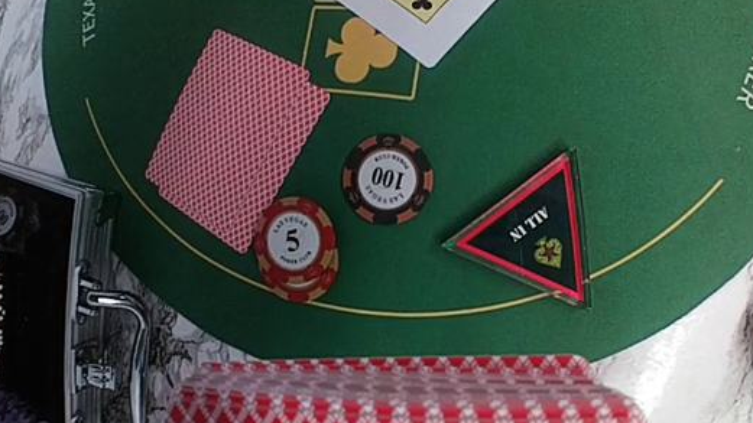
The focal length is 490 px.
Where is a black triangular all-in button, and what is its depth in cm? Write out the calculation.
Pixel: (532, 234)
Endpoints: (506, 198), (587, 304)
Size in pixels = √((587 − 506)² + (304 − 198)²) = 133 px
Physical size ≈ 5.7 cm
Depth = focal length × physical size / size in pixels = 490 × 5.7 / 133 = 21.0 cm
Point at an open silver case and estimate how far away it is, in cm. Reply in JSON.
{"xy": [2, 305], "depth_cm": 26.4}
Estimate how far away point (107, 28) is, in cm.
23.6
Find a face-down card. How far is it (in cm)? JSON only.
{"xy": [227, 139], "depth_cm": 22.7}
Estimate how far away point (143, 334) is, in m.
0.246
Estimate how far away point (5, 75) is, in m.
0.263
